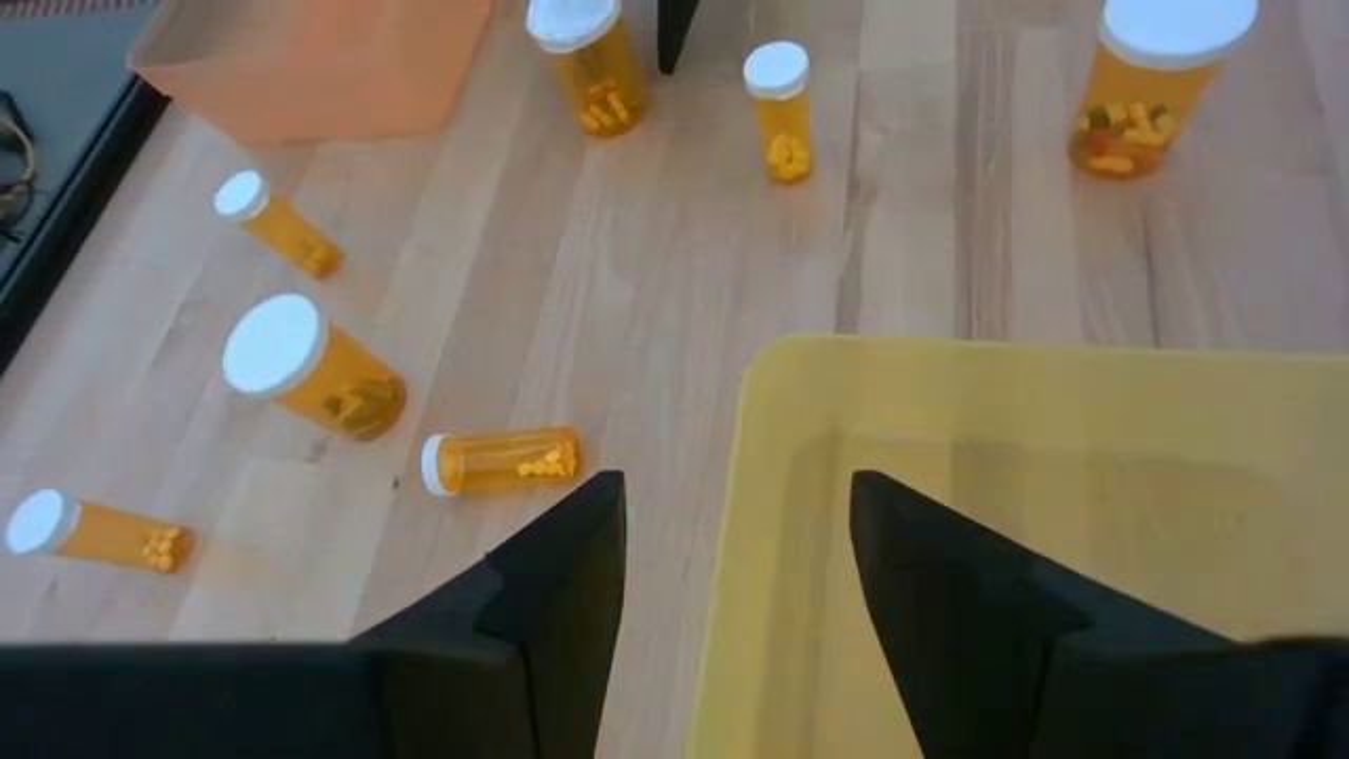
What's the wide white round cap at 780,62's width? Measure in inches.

1.0 in

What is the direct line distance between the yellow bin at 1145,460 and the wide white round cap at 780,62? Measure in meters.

0.203 m

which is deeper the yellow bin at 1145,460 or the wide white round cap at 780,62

the wide white round cap

